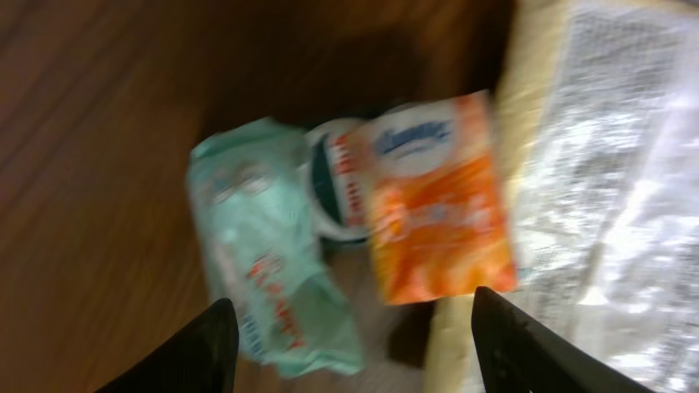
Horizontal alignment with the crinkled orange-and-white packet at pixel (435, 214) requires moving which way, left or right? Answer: right
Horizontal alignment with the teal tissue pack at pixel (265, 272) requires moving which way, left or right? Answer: left
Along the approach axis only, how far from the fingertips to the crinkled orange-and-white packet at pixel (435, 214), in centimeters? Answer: approx. 4.2cm
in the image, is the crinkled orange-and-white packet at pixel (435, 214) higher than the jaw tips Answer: yes
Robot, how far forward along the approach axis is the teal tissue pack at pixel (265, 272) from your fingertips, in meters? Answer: approx. 0.055m
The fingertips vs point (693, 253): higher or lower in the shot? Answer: lower
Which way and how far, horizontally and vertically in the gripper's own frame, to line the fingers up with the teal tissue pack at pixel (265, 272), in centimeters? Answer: 3.5cm to the left, 2.4cm down
